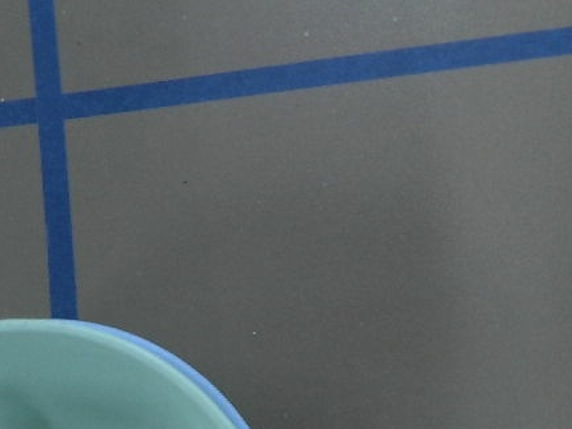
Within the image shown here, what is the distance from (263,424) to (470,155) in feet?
0.394

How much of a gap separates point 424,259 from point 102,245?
116 millimetres

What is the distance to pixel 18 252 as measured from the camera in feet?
0.726

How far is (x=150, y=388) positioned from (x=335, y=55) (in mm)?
135

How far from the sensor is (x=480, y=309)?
21.8 cm

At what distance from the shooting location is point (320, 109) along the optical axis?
22.8 cm

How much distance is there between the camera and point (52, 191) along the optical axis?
224 millimetres

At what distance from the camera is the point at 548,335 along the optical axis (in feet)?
0.711

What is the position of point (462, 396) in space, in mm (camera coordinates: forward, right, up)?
(214, 60, -63)

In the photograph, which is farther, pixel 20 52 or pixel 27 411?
pixel 20 52

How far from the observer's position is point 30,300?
0.718 feet

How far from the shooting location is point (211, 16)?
234mm

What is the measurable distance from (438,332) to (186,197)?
0.101 m

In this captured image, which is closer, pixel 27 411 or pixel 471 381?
pixel 27 411

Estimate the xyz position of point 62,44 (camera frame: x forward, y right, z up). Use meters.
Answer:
(0.232, -0.085, 0.065)

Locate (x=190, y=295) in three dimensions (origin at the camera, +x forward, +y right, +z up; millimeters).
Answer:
(219, -35, -29)

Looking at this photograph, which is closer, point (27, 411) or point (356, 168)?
point (27, 411)

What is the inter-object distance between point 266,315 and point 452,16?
0.417 ft

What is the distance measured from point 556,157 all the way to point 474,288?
0.054 m

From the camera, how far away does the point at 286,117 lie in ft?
0.748

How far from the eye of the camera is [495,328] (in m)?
0.217
